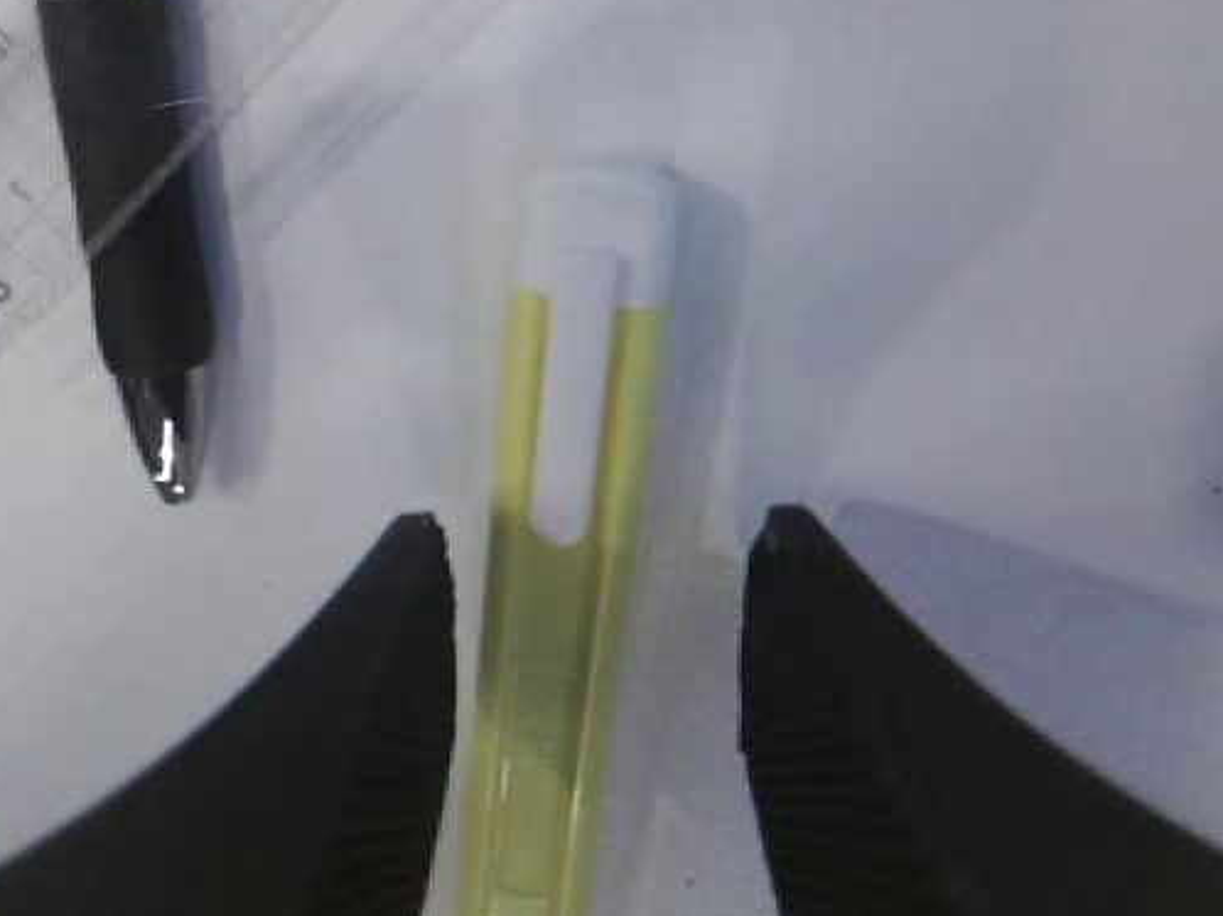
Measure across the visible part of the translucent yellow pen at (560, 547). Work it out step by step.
Physical span ≈ 1.5 cm
Edges: (490, 540), (634, 556)
Span in pixels = √((634 − 490)² + (556 − 540)²) = 145 px
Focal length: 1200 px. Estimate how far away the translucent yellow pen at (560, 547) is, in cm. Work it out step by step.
Depth = focal length × physical span ÷ span in pixels = 1200 × 1.5 ÷ 145 = 12.4 cm
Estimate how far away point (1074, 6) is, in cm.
11.0
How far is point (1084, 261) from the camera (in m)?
0.12
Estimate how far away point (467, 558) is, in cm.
13.6
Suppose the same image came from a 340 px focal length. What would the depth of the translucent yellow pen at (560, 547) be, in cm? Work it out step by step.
Depth = focal length × physical span ÷ span in pixels = 340 × 1.5 ÷ 145 = 3.5 cm
